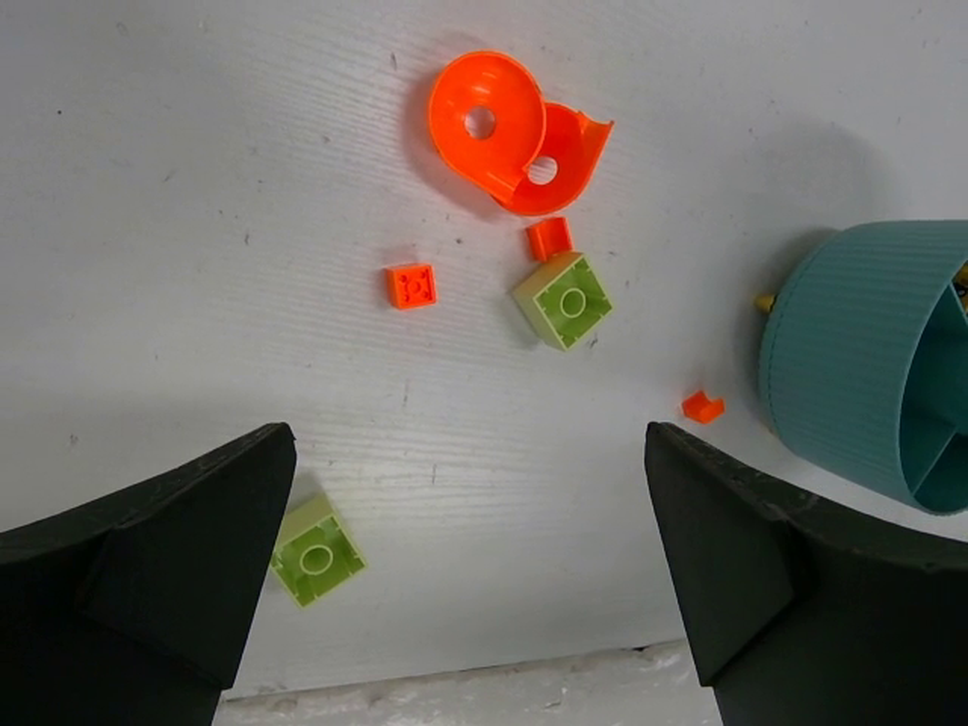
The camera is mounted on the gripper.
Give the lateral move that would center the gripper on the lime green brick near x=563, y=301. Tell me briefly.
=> Close to 4.0 cm right.
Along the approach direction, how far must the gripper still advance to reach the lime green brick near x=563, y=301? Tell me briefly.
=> Still 11.1 cm.
